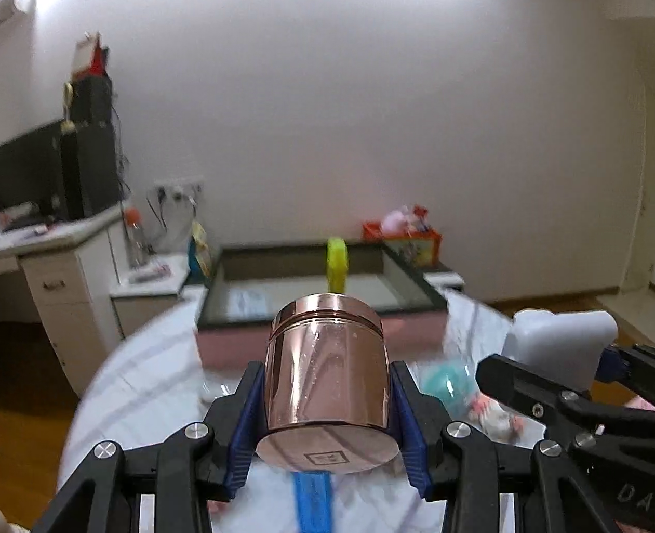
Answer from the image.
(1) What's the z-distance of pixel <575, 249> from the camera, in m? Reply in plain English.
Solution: In this image, the depth of pixel <575, 249> is roughly 1.846 meters.
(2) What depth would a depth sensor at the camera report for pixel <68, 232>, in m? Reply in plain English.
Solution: The range from the camera to pixel <68, 232> is 0.792 meters.
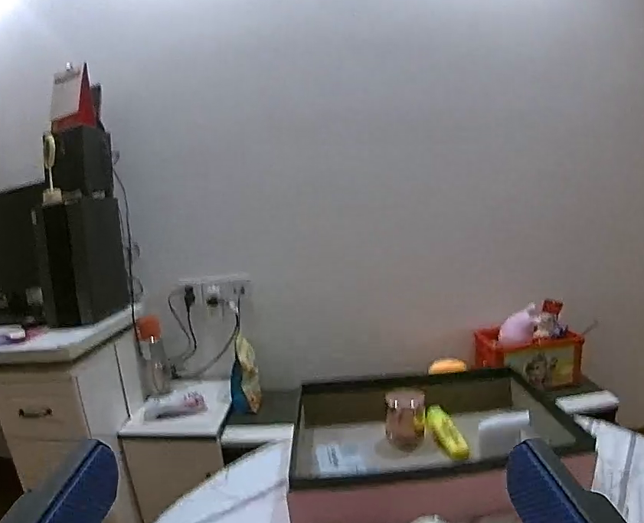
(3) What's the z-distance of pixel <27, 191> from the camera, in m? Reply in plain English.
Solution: In this image, the depth of pixel <27, 191> is roughly 1.315 meters.
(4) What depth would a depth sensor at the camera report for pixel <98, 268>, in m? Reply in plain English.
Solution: The range from the camera to pixel <98, 268> is 1.266 meters.
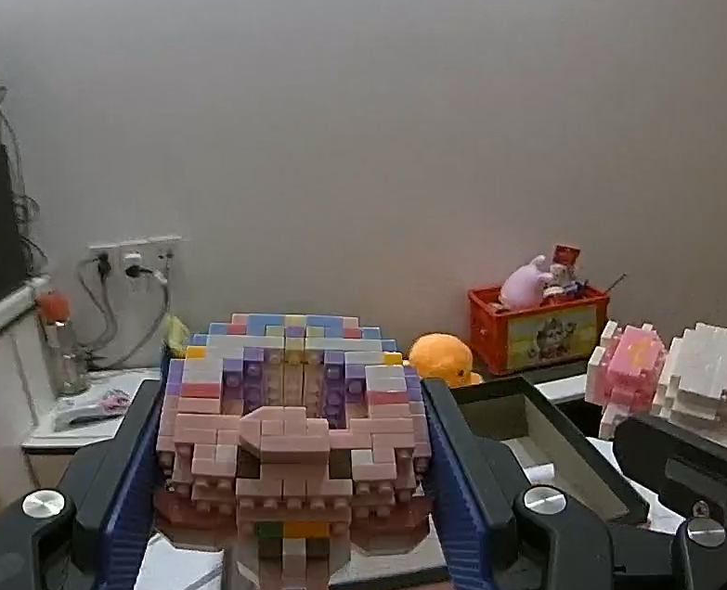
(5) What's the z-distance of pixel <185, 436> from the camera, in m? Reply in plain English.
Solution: In this image, the depth of pixel <185, 436> is roughly 0.091 meters.
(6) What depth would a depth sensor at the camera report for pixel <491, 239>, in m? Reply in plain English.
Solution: The range from the camera to pixel <491, 239> is 1.486 meters.
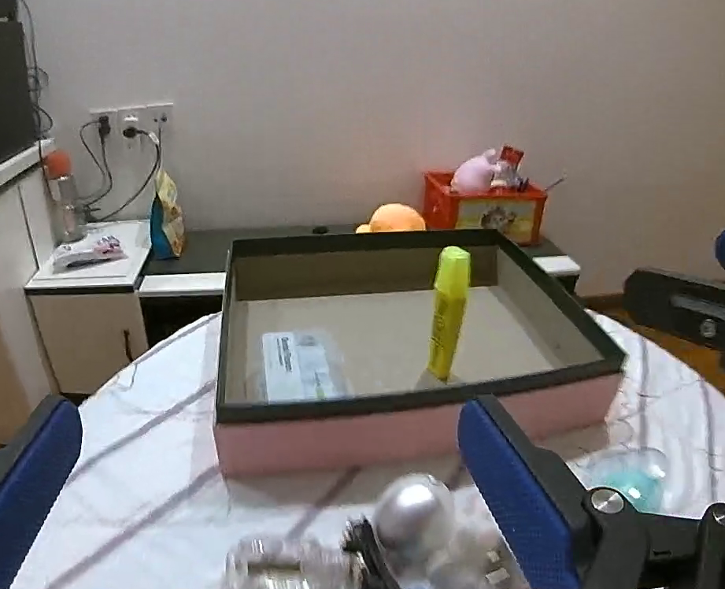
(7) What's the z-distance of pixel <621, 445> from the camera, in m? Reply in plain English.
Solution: In this image, the depth of pixel <621, 445> is roughly 0.308 meters.
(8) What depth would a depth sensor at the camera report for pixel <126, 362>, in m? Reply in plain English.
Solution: The range from the camera to pixel <126, 362> is 1.112 meters.
